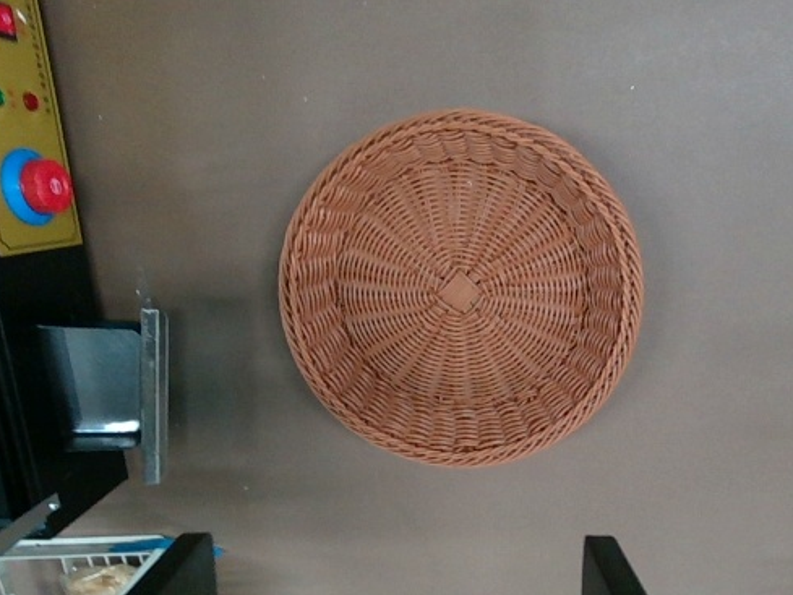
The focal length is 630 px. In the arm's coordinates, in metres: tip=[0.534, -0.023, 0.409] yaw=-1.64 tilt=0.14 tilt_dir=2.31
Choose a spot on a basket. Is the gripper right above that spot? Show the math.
Basket: at (461, 287)
Where the gripper would land: (476, 285)
Error right in the picture ≈ -0.014 m
Error up in the picture ≈ -0.003 m
Picture right, in the arm's axes = (cos(yaw), sin(yaw)) = (cos(-1.64), sin(-1.64)) = (-0.069, -0.998)
Picture up, in the arm's axes = (-sin(yaw), cos(yaw)) = (0.998, -0.069)
Move = error right * picture right + error up * picture up = -0.014 * (-0.069, -0.998) + (-0.003) * (0.998, -0.069) = (-0.002, 0.014) m
Goal = tip + move = (0.534, -0.023) + (-0.002, 0.014) = (0.532, -0.009) m
Distance to move = sqrt((-0.002)^2 + 0.014^2) = 0.014 m
Lined up (within 0.02 m)? 0.014 < 0.02, so yes
